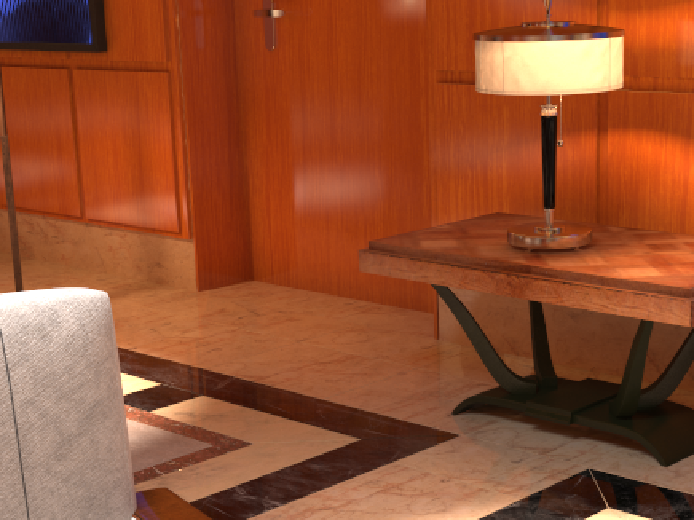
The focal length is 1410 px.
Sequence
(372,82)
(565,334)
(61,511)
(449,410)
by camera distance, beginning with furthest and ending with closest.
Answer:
(372,82), (565,334), (449,410), (61,511)

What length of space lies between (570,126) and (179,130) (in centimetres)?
226

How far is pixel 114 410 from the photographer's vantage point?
241 cm

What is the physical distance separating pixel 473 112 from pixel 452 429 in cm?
135

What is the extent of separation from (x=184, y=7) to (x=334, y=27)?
74cm

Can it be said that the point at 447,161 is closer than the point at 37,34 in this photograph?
Yes

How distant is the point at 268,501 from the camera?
404 cm

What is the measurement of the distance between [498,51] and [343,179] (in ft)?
7.54

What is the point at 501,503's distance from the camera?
13.0 feet

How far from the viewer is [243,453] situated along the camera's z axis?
176 inches

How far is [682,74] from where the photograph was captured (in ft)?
15.4

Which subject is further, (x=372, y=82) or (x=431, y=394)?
(x=372, y=82)

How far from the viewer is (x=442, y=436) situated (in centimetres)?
455

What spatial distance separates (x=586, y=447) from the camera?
438cm

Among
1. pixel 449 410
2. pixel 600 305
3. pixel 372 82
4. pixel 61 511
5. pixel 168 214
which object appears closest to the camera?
pixel 61 511

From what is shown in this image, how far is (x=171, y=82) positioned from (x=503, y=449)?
9.69 feet

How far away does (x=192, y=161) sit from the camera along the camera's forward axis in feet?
22.0

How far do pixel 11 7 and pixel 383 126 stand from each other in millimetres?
2289

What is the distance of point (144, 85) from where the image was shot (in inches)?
266

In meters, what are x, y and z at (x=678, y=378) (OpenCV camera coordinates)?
(1.05, 0.37, 4.42)

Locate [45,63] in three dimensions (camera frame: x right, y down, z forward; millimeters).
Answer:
(-1541, -1004, 7339)

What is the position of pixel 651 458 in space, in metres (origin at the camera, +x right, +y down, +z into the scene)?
(0.93, 0.60, 4.26)

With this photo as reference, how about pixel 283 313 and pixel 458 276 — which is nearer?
pixel 458 276
